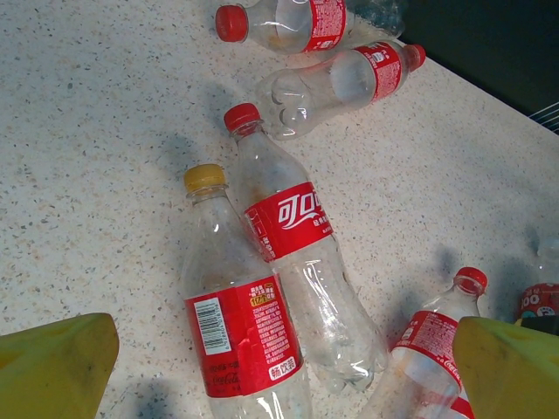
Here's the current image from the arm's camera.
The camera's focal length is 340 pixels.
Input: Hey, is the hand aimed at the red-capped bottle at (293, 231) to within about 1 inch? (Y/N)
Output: N
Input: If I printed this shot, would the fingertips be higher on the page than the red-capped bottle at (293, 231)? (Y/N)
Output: N
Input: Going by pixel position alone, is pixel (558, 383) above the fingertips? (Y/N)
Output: N
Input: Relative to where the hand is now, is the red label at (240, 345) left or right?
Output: Left
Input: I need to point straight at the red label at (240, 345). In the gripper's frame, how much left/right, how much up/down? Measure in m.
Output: Left by 0.027 metres / down by 0.097 metres
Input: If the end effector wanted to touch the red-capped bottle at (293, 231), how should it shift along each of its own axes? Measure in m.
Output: Right by 0.006 metres / down by 0.059 metres / forward by 0.153 metres
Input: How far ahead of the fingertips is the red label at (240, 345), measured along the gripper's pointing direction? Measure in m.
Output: Approx. 0.080 metres
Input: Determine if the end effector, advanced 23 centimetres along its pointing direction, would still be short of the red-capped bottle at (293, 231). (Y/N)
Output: N
